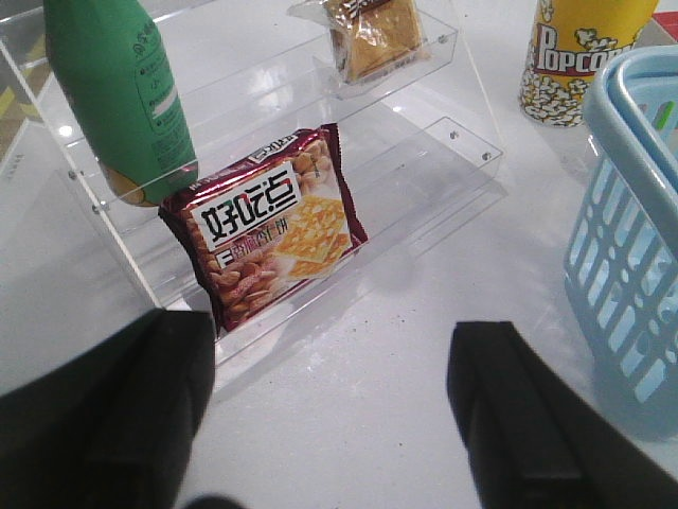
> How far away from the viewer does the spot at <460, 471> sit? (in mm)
355 mm.
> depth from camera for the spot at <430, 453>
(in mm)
363 mm.
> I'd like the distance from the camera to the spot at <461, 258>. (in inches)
18.6 in.
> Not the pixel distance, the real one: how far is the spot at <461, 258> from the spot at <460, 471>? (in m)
0.183 m.
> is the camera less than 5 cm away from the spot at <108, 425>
No.
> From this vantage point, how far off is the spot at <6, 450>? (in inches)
2.6 in.
